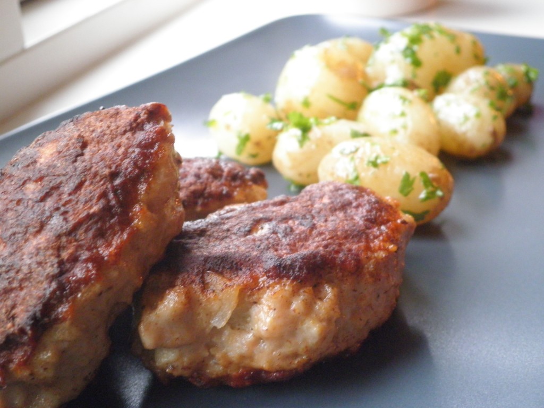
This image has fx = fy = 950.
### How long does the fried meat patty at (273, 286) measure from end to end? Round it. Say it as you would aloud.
three inches

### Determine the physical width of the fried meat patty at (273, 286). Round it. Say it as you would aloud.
two inches

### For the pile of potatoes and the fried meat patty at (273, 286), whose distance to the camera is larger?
the pile of potatoes

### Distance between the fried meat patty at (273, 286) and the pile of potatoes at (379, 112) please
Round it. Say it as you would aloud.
five inches

